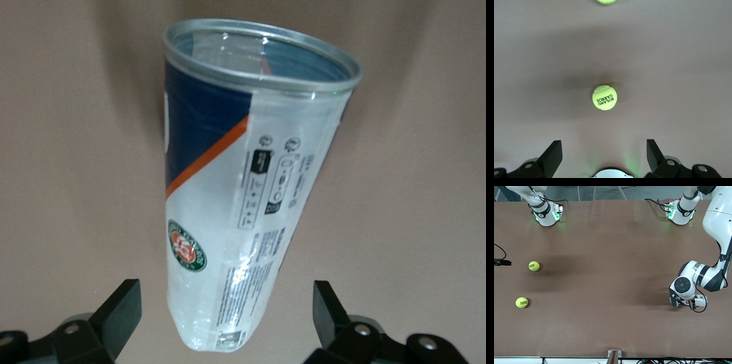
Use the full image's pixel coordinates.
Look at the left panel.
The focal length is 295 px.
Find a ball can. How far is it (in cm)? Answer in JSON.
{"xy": [243, 189], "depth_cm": 10.8}
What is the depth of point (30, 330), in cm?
35.0
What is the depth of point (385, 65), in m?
0.149
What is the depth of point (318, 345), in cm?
35.4
